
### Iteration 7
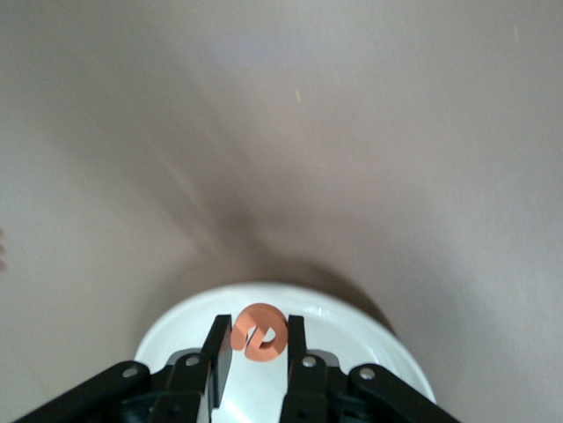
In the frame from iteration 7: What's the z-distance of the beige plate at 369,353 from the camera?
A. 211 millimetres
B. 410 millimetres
A

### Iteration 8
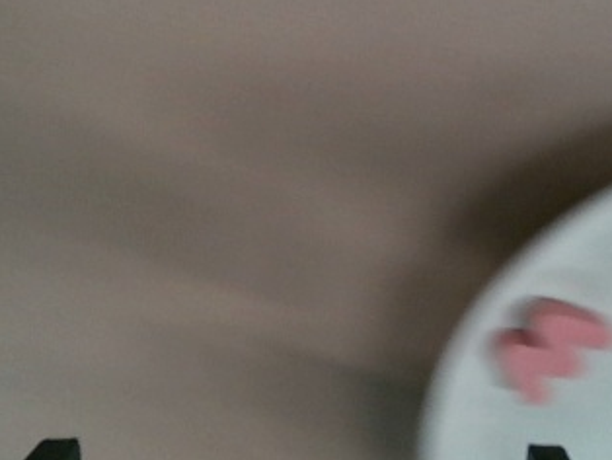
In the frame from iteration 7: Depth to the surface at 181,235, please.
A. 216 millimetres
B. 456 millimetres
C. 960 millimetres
A
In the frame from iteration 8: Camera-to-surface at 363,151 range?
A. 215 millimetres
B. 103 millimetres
A
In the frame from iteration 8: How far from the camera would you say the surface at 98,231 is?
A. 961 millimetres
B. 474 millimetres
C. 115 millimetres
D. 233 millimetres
D
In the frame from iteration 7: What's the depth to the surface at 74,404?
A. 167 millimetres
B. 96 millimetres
B
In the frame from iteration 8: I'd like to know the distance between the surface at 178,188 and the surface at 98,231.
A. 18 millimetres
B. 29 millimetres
B
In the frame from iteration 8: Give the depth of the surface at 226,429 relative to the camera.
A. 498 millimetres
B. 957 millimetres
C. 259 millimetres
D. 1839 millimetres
C
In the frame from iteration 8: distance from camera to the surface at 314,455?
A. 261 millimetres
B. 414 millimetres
A
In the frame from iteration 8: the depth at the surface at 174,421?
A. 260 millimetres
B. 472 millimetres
A
